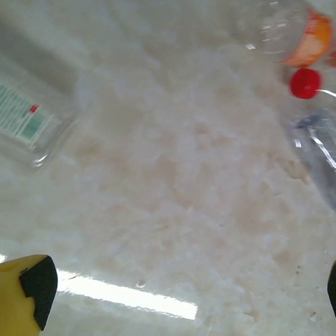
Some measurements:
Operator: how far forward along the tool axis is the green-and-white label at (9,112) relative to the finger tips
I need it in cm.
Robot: I'd say 10.4 cm.
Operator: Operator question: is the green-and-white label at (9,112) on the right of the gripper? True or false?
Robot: False
